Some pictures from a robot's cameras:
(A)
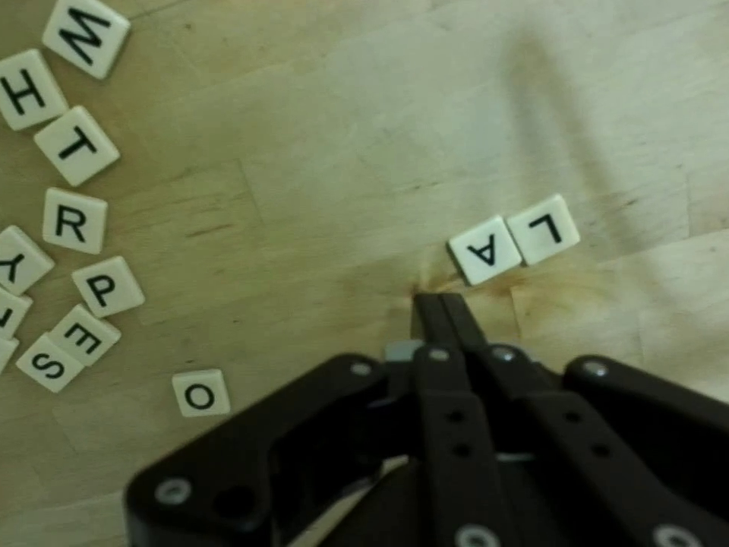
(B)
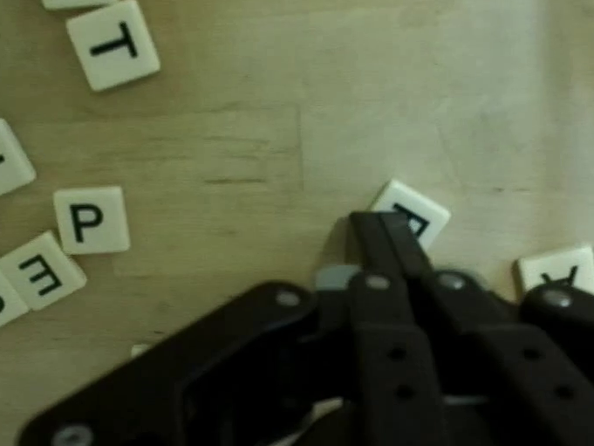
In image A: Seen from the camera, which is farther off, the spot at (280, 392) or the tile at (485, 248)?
the tile at (485, 248)
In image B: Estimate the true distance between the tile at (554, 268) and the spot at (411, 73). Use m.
roughly 0.066 m
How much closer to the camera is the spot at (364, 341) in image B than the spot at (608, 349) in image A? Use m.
0.108 m
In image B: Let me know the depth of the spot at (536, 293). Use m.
roughly 0.125 m
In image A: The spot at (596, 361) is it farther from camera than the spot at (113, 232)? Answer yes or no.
no
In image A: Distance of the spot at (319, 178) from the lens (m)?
roughly 0.178 m
